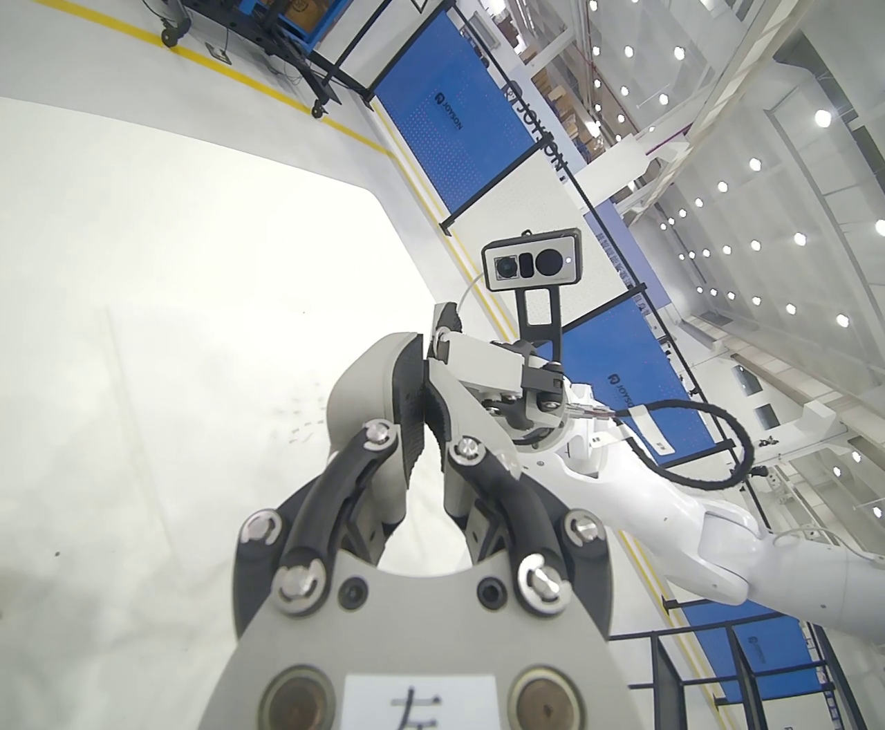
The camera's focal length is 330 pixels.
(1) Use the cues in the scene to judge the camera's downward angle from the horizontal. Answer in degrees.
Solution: 28
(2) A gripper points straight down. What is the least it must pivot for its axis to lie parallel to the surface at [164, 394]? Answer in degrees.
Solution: 90
